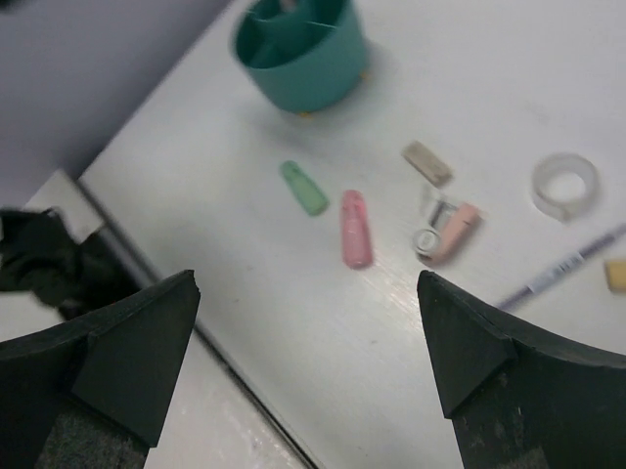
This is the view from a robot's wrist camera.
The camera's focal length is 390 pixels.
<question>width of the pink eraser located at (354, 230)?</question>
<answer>2.9cm</answer>
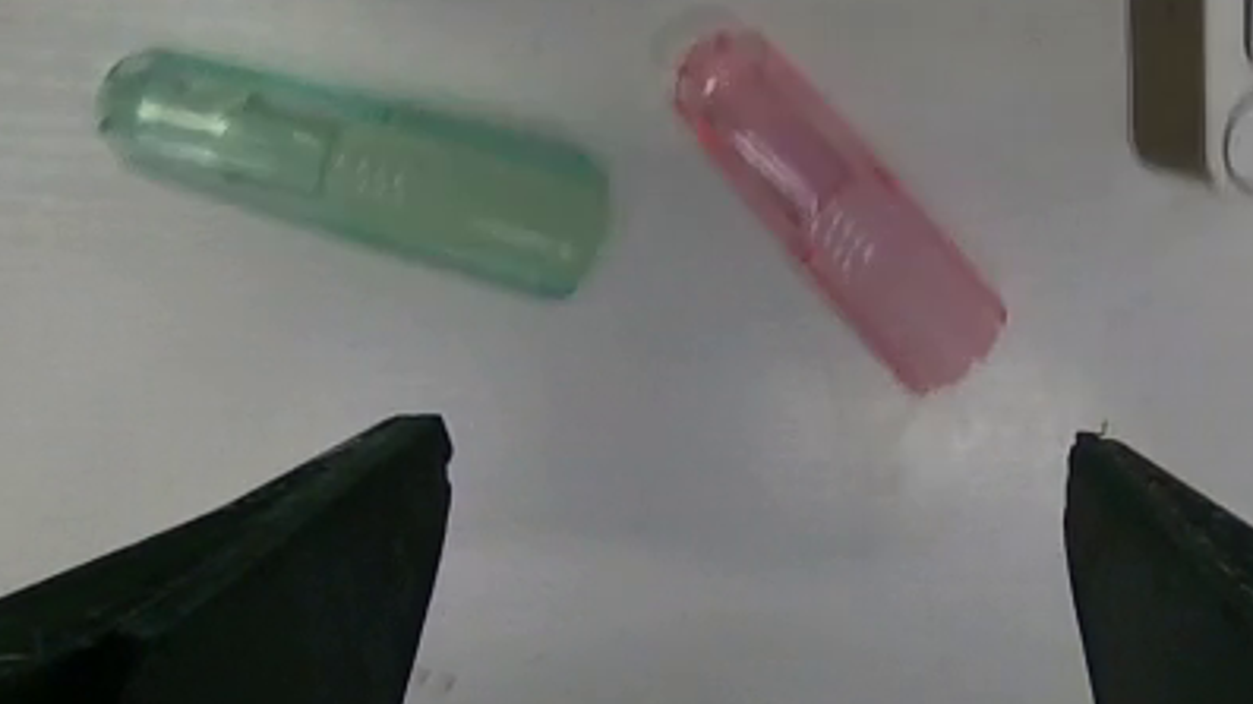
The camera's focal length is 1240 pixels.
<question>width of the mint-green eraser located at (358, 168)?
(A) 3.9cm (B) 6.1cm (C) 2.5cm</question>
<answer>C</answer>
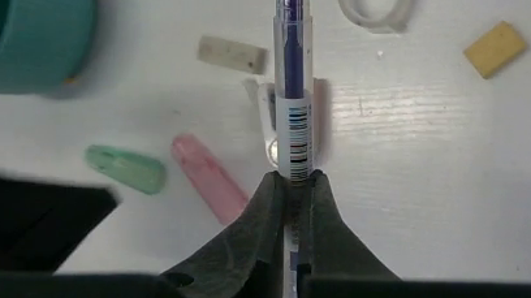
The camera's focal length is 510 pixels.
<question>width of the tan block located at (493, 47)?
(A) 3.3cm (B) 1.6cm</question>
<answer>A</answer>
